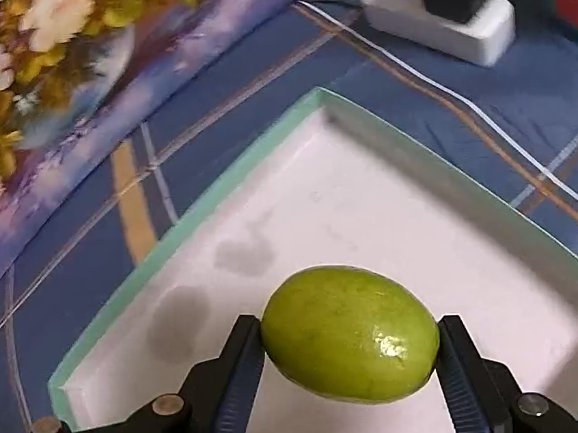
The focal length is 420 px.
When you look at this photo, can you tell me which of the two, the white power strip at (394, 9) or the green fruit at (345, 332), is positioned farther away from the camera that took it?
Answer:
The white power strip.
how wide would u say the green fruit at (345, 332) is
Report lengths in metres.
Answer:
0.048m.
what is distance between the white power strip at (394, 9) and the green fruit at (345, 332)
Report lengths in metres.
Answer:
0.268m.
